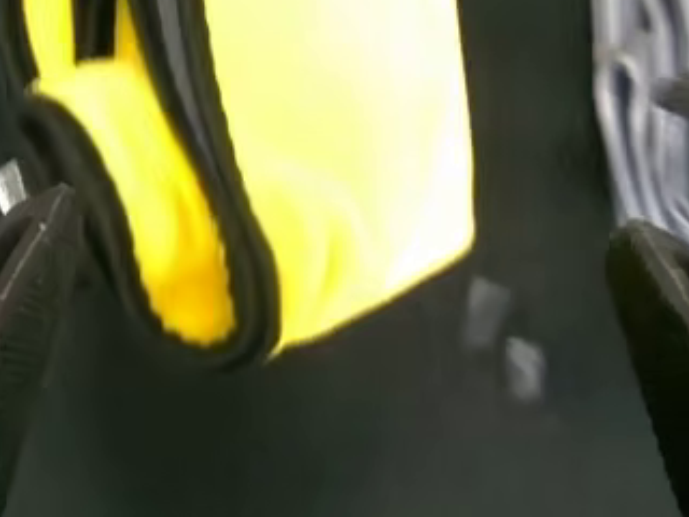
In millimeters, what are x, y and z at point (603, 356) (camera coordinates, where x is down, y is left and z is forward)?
(48, -125, 351)

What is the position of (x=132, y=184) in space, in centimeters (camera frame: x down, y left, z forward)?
(-2.0, 5.8, 18.5)

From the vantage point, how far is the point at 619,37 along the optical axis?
0.33 metres

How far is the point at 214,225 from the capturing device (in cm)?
19.4

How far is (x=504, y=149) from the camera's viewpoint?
12.31 inches

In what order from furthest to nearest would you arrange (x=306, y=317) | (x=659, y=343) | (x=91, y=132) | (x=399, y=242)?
(x=399, y=242) → (x=306, y=317) → (x=91, y=132) → (x=659, y=343)

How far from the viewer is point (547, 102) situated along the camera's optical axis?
0.32 meters

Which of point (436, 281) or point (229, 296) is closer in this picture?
point (229, 296)

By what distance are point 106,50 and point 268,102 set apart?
53mm

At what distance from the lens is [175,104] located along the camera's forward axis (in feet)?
0.63

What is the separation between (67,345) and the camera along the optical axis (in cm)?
22.6

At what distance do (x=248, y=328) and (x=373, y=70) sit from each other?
0.290 ft

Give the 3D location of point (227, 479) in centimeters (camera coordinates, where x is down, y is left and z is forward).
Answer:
(8.4, 4.4, 25.7)

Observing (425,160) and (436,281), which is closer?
(425,160)

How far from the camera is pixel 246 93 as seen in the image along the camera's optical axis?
0.657 ft

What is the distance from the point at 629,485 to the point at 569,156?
0.565 ft

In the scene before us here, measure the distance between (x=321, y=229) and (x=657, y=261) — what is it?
0.365 feet

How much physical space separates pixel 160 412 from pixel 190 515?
0.138 ft

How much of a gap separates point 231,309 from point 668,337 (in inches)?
4.68

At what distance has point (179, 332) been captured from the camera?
19.1 cm

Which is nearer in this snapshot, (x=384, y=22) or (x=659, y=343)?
(x=659, y=343)

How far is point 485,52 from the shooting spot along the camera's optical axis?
0.30 m

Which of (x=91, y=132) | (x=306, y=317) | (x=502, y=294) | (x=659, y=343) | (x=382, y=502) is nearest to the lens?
(x=659, y=343)
